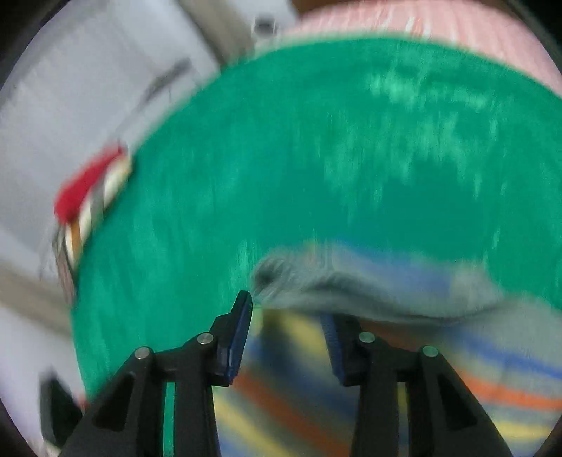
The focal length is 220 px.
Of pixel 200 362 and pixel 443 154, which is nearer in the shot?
pixel 200 362

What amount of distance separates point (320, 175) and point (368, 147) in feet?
0.153

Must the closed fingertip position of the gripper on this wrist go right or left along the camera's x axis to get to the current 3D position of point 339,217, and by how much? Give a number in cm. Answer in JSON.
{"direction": "right", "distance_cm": 3.4}

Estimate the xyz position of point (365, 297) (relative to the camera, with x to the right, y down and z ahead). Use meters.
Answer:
(0.041, 0.028, 0.103)

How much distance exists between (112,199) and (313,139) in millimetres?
442

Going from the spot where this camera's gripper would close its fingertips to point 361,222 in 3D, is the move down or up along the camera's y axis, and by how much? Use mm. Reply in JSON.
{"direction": "up", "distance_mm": 49}

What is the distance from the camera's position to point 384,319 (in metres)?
0.098

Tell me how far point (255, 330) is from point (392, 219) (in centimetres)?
10.5

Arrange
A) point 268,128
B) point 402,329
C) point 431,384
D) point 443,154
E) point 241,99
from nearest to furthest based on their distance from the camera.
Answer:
1. point 431,384
2. point 402,329
3. point 443,154
4. point 268,128
5. point 241,99

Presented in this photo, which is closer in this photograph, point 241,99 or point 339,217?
point 339,217

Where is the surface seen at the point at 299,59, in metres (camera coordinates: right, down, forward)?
(0.029, -0.355, 0.308)

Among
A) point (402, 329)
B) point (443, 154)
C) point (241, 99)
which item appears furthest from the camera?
point (241, 99)

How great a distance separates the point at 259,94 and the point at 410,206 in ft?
0.905

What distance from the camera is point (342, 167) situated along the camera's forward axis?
149 mm

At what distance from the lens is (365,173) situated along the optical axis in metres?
0.139

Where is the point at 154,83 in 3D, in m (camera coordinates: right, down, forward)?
(-1.184, -1.449, 1.297)

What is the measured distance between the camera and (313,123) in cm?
18.5

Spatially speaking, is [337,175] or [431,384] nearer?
[431,384]

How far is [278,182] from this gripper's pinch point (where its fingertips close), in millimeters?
92

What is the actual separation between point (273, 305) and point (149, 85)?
2242 millimetres

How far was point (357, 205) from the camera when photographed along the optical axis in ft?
0.429

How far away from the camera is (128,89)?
3.941ft

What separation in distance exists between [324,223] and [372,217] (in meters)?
0.031

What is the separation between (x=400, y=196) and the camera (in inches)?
4.76

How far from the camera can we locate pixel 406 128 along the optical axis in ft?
0.469

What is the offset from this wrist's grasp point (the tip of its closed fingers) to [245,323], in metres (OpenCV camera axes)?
(-0.019, 0.001, -0.035)

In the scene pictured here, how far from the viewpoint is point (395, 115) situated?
15.4 centimetres
